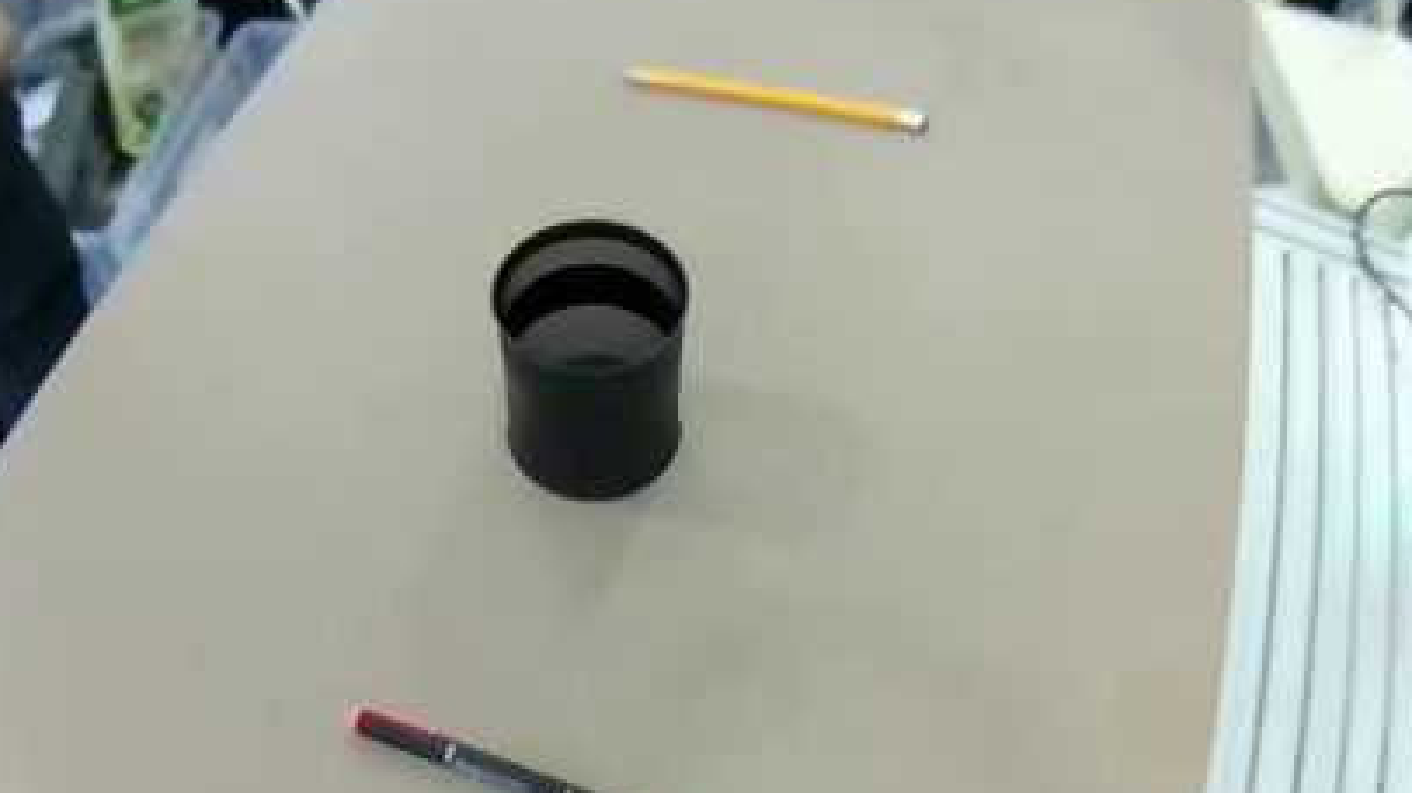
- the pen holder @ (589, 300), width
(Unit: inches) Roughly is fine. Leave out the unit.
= 3
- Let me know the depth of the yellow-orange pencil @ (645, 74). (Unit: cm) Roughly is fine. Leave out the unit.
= 71
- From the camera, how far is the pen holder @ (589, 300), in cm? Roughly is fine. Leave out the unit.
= 56
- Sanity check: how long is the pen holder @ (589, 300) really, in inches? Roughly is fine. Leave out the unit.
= 5
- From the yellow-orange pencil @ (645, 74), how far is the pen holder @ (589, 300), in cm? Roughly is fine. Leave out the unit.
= 23
